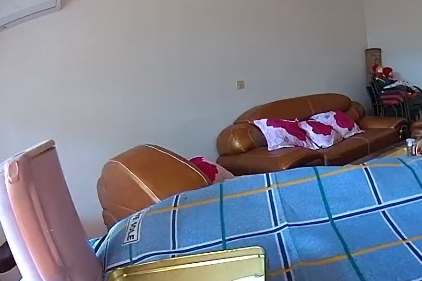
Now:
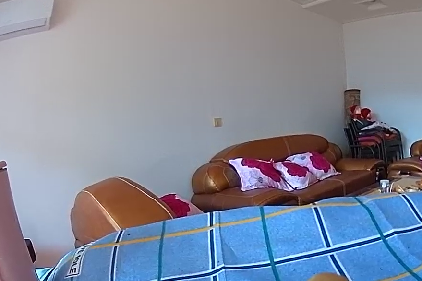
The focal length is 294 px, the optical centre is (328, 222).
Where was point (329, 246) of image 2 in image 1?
[380, 203]
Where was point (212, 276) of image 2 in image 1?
[277, 233]
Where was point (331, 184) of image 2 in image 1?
[356, 142]
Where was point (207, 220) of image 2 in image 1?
[264, 181]
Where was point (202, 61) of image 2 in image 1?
[221, 26]
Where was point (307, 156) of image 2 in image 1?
[331, 115]
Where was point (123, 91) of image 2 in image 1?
[143, 61]
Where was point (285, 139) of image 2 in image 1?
[308, 98]
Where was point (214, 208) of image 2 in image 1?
[243, 169]
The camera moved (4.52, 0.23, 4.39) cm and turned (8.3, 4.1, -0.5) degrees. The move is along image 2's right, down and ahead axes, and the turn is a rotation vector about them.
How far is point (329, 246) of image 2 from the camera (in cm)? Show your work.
Same point in image 1: (380, 203)
Lens distortion: small
Corrected for the turn = (380, 203) rotated by (-8.3, -4.1, 0.5) degrees = (359, 246)
Parallax in x = 359 - 329 = 30 px
Pixels from centre = 359 - 328 = 31 px
Depth = (focal length * move right - pixels from centre * move ahead) / parallax = (294 * 4.52 - 31 * 4.39) / 30 = (1328.88 - 136.09) / 30 = 1192.79 / 30 = 39.8 cm
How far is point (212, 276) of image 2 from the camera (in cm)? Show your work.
Same point in image 1: (277, 233)
Lens distortion: too large to triangulate
Depth by eye ≈ 34.1 cm
